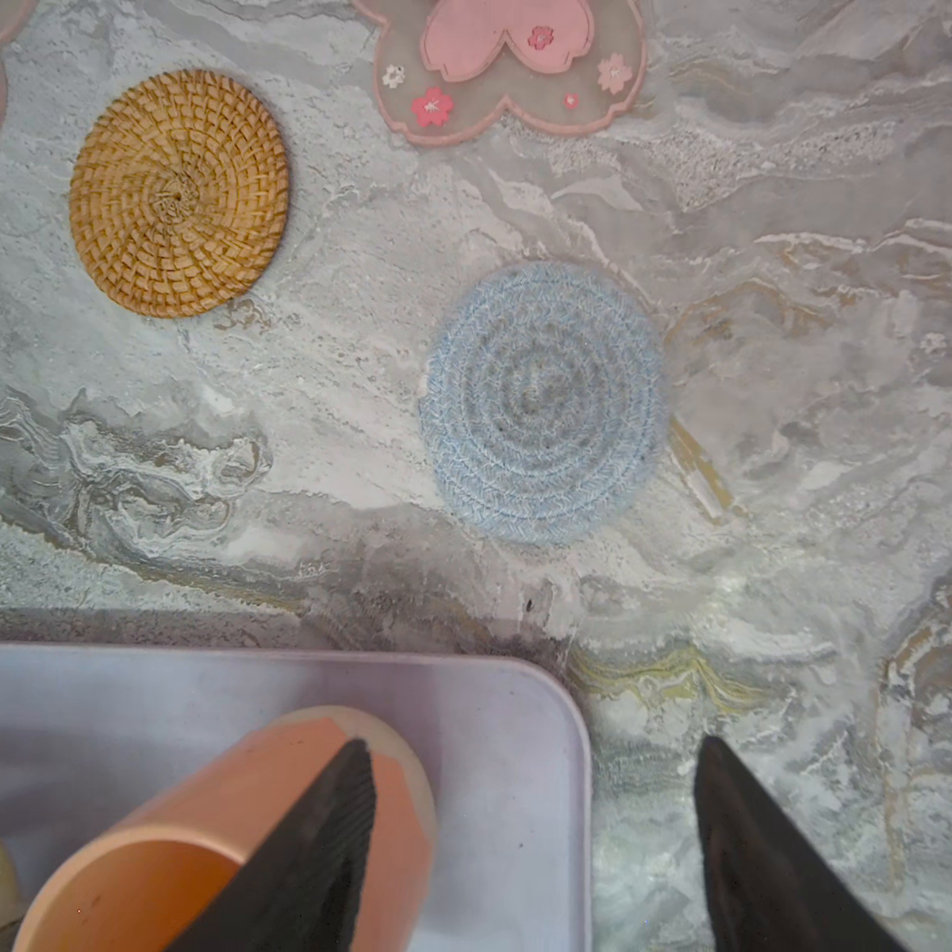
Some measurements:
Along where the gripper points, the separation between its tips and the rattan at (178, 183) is 0.208 meters.
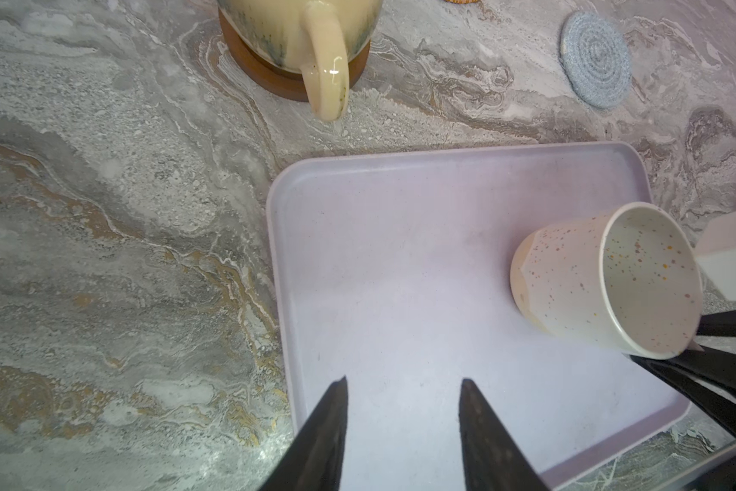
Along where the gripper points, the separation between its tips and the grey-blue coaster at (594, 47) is 0.320 meters.
